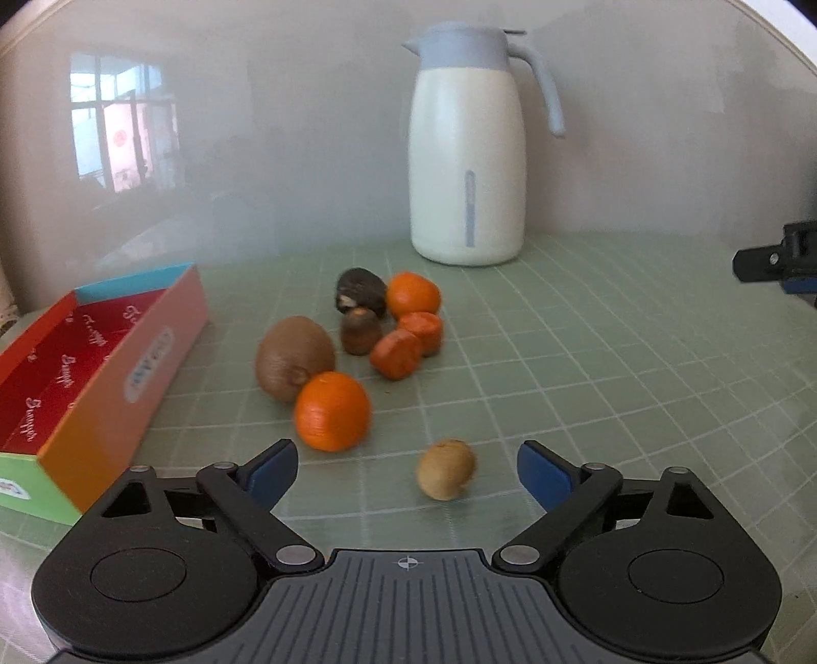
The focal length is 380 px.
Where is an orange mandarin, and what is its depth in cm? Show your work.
Pixel: (332, 411)
Edge pixels: (323, 451), (342, 373)
Size in the image = √((342 - 323)² + (451 - 373)²) = 80 px
Real size ≈ 4.2 cm
Depth = focal length × real size / size in the image = 380 × 4.2 / 80 = 19.9 cm
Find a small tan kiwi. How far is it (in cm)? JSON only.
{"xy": [446, 469], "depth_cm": 15.9}
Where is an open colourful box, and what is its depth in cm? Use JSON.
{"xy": [128, 358], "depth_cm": 19.5}
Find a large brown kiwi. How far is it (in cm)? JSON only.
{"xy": [294, 357], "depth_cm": 20.9}
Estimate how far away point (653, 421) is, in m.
0.20
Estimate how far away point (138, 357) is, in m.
0.21
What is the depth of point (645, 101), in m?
0.42
